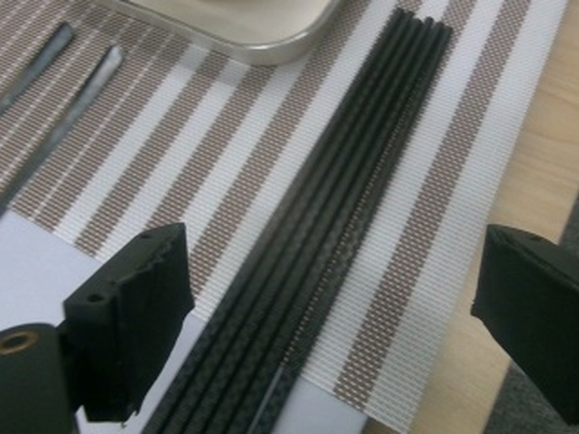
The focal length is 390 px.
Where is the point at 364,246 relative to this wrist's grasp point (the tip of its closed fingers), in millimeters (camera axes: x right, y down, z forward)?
(17, 5, 34)

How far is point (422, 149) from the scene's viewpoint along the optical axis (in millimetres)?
158

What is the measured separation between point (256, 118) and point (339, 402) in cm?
11.6

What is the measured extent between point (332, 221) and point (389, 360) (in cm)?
5.3

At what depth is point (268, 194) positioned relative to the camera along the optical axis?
0.16 meters

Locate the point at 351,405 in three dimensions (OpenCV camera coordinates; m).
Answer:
(0.021, 0.062, 0.128)

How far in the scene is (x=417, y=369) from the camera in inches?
5.09

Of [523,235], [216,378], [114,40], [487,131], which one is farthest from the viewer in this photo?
[114,40]

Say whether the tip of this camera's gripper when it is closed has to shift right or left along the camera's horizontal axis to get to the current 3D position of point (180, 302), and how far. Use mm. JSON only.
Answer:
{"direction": "left", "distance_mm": 36}

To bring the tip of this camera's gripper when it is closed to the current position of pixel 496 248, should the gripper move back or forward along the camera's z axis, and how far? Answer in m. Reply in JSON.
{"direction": "back", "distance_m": 0.025}

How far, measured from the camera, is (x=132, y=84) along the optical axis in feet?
0.60

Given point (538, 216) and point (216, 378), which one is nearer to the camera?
point (216, 378)

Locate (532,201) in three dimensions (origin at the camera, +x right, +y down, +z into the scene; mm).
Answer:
(104, -7, 165)

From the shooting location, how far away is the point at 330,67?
176 mm

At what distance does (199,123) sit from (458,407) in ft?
0.50

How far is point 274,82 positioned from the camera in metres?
0.18

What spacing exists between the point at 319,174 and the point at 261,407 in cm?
8.6

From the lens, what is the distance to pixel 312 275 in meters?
0.14

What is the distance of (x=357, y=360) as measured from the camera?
0.434 feet

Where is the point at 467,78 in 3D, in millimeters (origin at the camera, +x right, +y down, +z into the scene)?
(77, -60, 168)

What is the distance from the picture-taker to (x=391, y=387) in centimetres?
12.8

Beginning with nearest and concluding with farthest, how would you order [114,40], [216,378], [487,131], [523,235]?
[523,235] → [216,378] → [487,131] → [114,40]

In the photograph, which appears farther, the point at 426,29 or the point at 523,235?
the point at 426,29

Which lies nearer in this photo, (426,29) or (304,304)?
(304,304)

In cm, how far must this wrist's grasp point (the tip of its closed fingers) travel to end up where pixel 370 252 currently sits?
3.9

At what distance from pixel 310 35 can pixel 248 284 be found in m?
0.11
